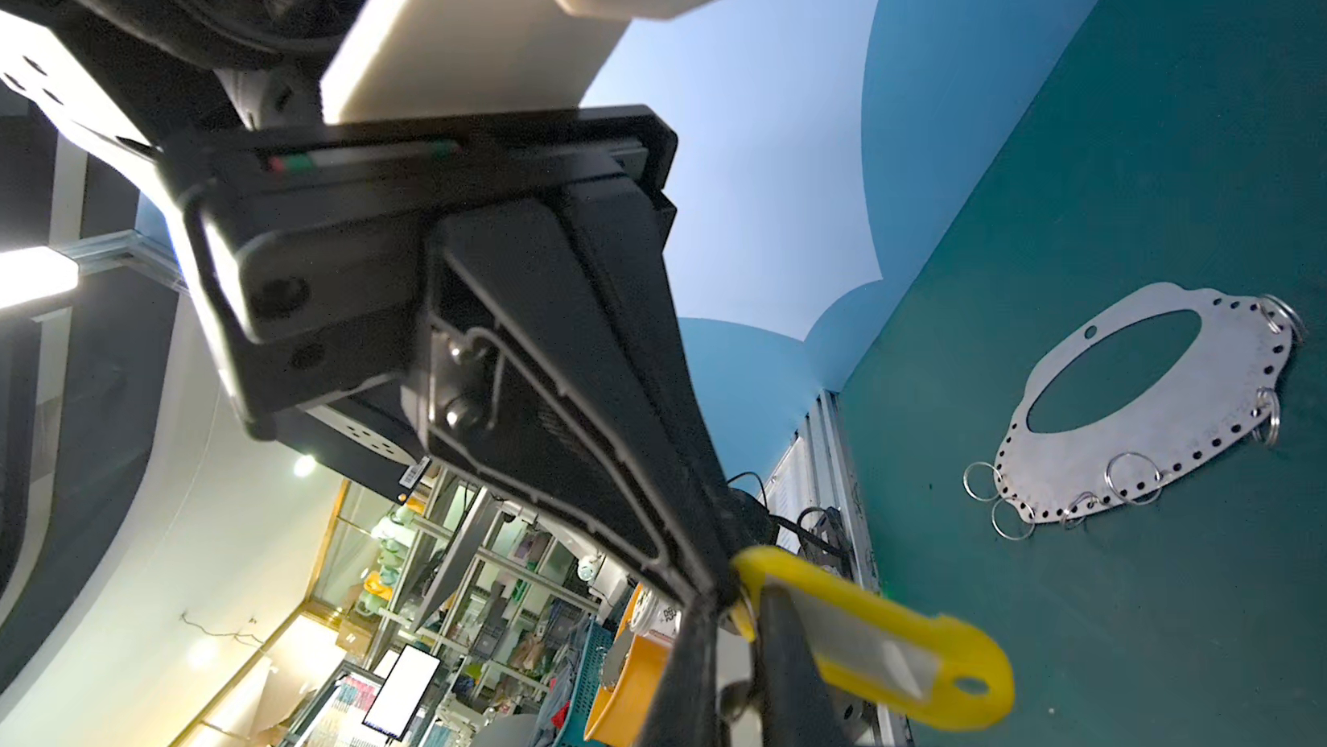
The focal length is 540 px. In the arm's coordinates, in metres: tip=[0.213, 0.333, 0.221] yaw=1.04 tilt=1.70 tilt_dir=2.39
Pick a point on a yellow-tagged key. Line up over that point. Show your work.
Yellow-tagged key: at (928, 666)
Spot straight below the gripper: (726, 613)
Offset right in the picture ≈ 0.019 m
Offset up in the picture ≈ -0.015 m
Picture right, in the arm's axes = (cos(yaw), sin(yaw)) = (cos(1.04), sin(1.04)) = (0.506, 0.862)
Picture up, in the arm's axes = (-sin(yaw), cos(yaw)) = (-0.862, 0.506)
Move = offset right × picture right + offset up × picture up = 0.019 × (0.506, 0.862) + (-0.015) × (-0.862, 0.506) = (0.023, 0.009) m
Goal = tip + move = (0.213, 0.333) + (0.023, 0.009) = (0.236, 0.342) m
Length of the move = √(0.023² + 0.009²) = 0.025 m
Already lined up (within 0.02 m)? 0.025 ≥ 0.02, so no
